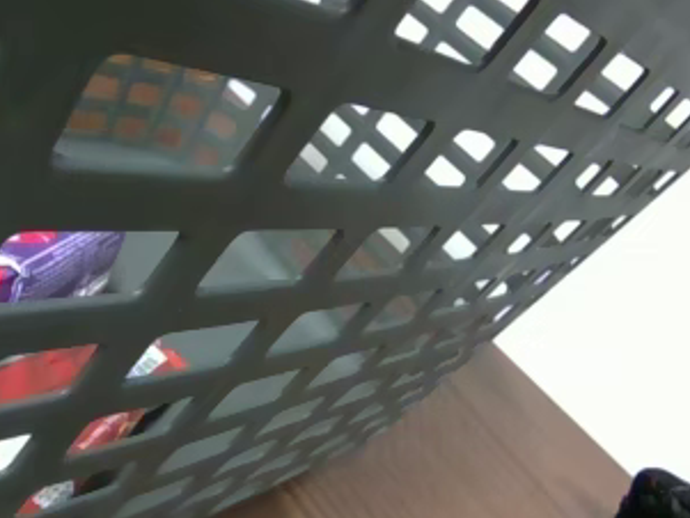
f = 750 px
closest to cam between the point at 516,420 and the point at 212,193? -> The point at 212,193.
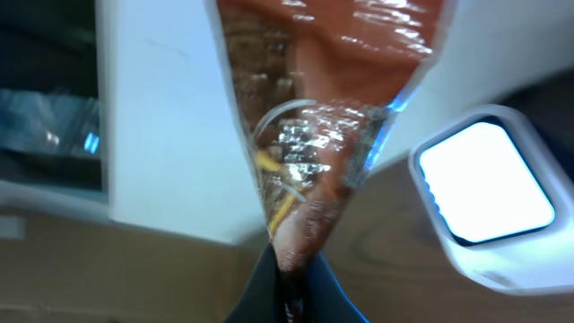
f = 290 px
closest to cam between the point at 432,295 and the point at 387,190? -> The point at 432,295.
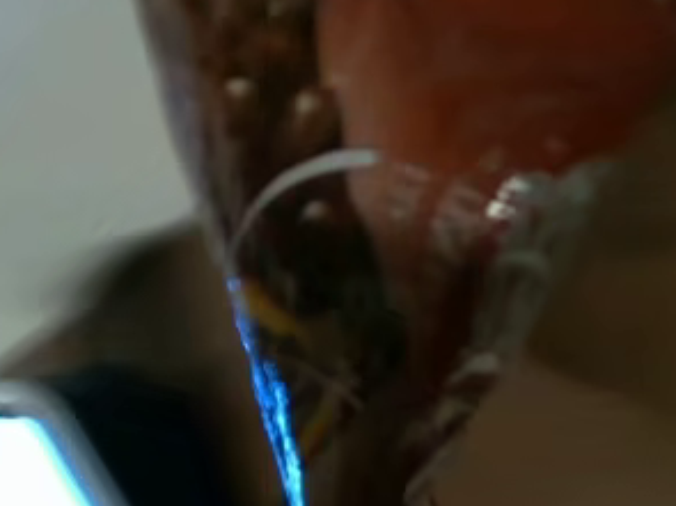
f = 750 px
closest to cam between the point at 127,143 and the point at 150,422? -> The point at 127,143.
